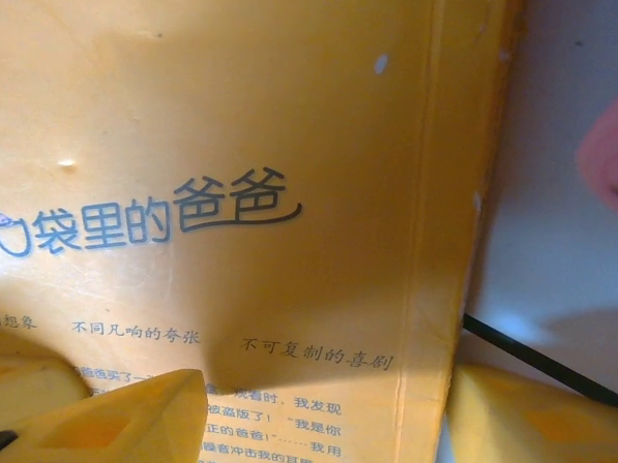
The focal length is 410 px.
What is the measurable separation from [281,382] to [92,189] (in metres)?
0.057

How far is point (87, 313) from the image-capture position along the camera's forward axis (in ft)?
0.305

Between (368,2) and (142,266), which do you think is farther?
(142,266)

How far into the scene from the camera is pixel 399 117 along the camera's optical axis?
0.063 metres

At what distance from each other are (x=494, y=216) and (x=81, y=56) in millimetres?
76

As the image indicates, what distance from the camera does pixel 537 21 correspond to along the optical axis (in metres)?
0.057

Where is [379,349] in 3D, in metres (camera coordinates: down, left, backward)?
(0.024, -0.015, -0.084)

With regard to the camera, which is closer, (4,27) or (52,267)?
(4,27)

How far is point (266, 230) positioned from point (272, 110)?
0.022 meters

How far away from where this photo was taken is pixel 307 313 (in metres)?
0.083

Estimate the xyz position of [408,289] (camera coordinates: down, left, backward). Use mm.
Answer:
(11, -19, -77)

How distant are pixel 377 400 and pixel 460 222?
46mm

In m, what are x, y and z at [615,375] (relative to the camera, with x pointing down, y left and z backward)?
(0.024, -0.050, -0.066)

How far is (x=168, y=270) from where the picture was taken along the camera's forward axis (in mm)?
84

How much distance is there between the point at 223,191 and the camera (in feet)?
0.245

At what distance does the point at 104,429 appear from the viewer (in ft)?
0.234

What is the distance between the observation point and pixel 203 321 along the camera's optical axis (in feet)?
0.291

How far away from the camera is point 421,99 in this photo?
0.061m

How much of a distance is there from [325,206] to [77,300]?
62 mm

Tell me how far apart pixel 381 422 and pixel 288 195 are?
59mm

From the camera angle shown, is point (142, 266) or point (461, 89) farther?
point (142, 266)
